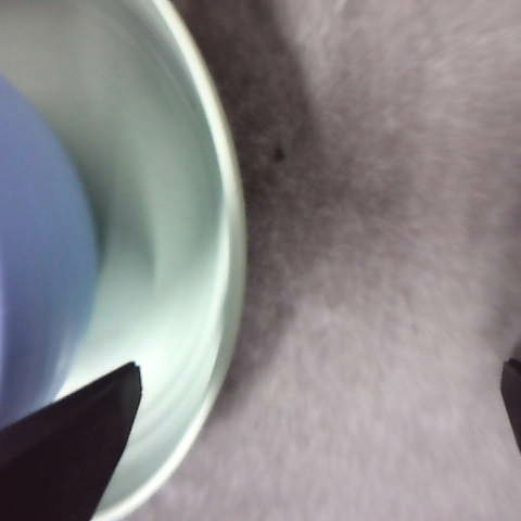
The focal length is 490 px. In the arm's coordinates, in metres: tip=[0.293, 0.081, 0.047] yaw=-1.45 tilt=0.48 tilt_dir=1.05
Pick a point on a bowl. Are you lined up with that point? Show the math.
Bowl: pixel (9, 250)
Where the gripper would land: (352, 354)
Error right in the picture ≈ -0.061 m
Error up in the picture ≈ 0.032 m
Picture right, in the arm's axes = (cos(yaw), sin(yaw)) = (cos(-1.45), sin(-1.45)) = (0.121, -0.993)
Picture up, in the arm's axes = (-sin(yaw), cos(yaw)) = (0.993, 0.121)
Move = error right × picture right + error up × picture up = -0.061 × (0.121, -0.993) + 0.032 × (0.993, 0.121) = (0.024, 0.064) m
New position = tip + move = (0.293, 0.081) + (0.024, 0.064) = (0.317, 0.145) m
Length of the move = √(0.024² + 0.064²) = 0.068 m
Lined up (within 0.02 m)? 0.068 ≥ 0.02, so no
